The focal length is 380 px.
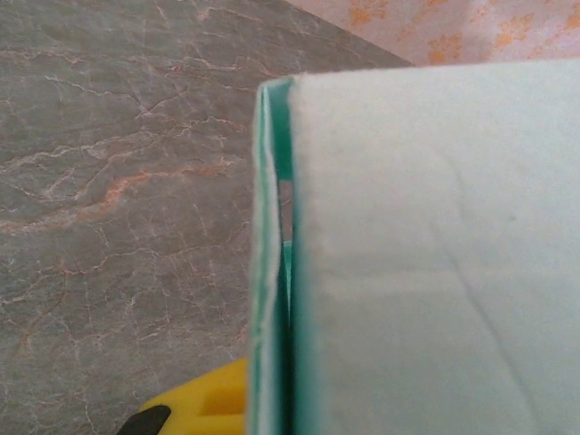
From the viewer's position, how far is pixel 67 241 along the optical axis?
0.623 ft

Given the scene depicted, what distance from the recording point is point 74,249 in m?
0.19

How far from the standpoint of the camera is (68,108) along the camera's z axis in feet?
0.73

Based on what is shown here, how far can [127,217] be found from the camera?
21.2cm

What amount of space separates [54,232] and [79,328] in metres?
0.05

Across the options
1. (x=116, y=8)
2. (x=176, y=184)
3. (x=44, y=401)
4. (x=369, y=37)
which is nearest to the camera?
(x=44, y=401)

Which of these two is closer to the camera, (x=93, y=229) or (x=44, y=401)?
(x=44, y=401)

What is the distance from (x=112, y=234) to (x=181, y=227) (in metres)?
0.04

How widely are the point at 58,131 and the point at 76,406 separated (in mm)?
144

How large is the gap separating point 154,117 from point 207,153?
4.1 centimetres

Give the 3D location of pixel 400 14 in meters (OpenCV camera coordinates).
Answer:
(0.134, -0.247, 0.459)

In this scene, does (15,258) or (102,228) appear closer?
(15,258)

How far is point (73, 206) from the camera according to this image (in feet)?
0.65

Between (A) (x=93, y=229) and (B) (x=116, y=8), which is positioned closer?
(A) (x=93, y=229)

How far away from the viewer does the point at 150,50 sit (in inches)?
10.98

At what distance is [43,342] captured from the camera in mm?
166

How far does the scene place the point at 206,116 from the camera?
27.8 centimetres

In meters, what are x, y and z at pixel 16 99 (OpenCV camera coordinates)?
(-0.151, -0.065, 0.209)

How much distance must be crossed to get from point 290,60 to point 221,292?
249 mm

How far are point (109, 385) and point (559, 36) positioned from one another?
0.67 meters

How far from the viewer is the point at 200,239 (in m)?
0.23

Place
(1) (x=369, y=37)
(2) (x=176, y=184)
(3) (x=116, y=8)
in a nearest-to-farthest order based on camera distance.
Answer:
1. (2) (x=176, y=184)
2. (3) (x=116, y=8)
3. (1) (x=369, y=37)

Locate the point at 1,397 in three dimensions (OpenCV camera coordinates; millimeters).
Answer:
(-115, 71, 151)
